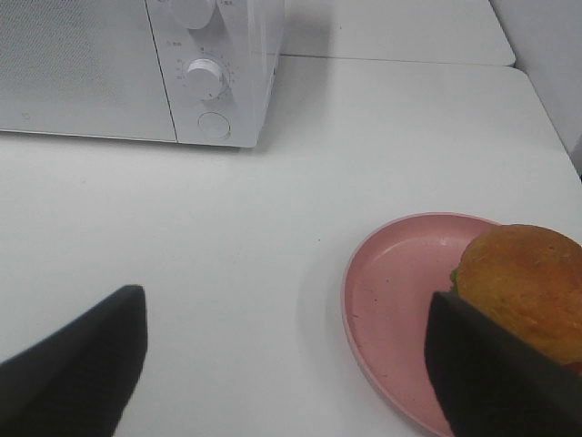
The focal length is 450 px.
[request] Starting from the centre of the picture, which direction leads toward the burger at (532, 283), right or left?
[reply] Right
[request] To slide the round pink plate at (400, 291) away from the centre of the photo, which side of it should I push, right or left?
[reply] Left
